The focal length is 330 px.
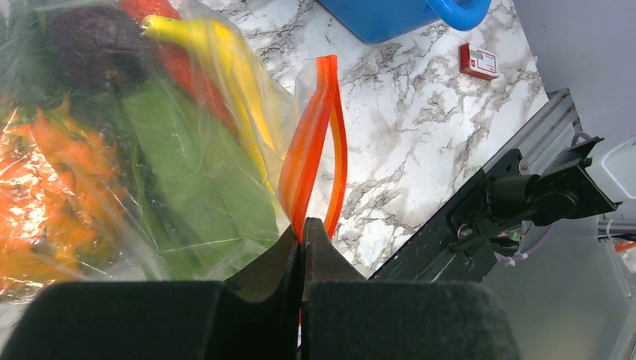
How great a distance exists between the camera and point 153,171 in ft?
0.741

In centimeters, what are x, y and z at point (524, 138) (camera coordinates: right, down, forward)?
(33.9, -7.6, 53.6)

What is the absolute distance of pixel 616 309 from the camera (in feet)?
2.213

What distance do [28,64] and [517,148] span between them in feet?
1.958

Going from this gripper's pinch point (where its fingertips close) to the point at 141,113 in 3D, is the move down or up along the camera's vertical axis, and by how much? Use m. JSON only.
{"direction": "up", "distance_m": 0.066}

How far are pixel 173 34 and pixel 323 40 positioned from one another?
0.186 m

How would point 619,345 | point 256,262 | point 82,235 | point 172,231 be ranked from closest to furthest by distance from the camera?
point 256,262, point 82,235, point 172,231, point 619,345

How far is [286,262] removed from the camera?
9.1 cm

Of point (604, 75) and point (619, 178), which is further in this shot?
point (604, 75)

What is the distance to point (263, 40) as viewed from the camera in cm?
31.5

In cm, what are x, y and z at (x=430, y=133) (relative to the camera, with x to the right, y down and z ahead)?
(14.2, -6.6, 42.4)

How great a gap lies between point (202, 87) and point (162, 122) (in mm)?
37

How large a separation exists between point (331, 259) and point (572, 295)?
2.278 feet

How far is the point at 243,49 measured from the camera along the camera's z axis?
230 millimetres

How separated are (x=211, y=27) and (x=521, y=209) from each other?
40.7 cm

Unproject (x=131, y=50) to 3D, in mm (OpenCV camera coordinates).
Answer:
(-120, -84, 204)

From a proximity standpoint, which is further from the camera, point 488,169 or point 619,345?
point 619,345

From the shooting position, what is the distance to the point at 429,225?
1.355 feet

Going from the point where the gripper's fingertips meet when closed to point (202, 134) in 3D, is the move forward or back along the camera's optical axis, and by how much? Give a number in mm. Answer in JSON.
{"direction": "forward", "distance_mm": 87}

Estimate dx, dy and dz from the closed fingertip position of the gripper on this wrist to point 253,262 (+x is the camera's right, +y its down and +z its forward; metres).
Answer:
(-0.012, 0.004, -0.057)

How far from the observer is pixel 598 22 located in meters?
0.517

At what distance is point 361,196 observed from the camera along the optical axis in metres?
0.363

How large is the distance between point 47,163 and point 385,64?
341mm

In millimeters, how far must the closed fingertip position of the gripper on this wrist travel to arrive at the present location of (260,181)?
111

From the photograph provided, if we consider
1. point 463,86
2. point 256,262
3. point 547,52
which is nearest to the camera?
point 256,262

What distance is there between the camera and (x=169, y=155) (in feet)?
0.748

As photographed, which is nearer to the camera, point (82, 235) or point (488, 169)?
point (82, 235)
